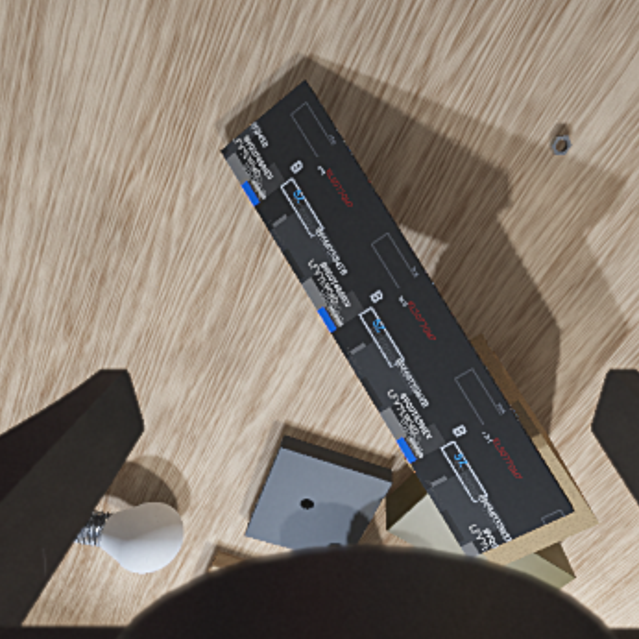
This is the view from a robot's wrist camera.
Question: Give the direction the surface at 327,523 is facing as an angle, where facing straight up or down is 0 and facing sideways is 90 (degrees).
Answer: 0 degrees

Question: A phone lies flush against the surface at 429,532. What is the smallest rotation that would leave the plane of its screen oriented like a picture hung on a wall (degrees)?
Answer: 90 degrees

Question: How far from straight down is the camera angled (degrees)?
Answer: 24 degrees

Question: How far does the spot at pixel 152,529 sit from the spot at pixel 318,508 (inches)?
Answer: 5in

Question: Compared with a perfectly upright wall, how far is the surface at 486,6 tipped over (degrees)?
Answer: 90 degrees

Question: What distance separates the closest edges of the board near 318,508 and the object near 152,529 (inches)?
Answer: 2in

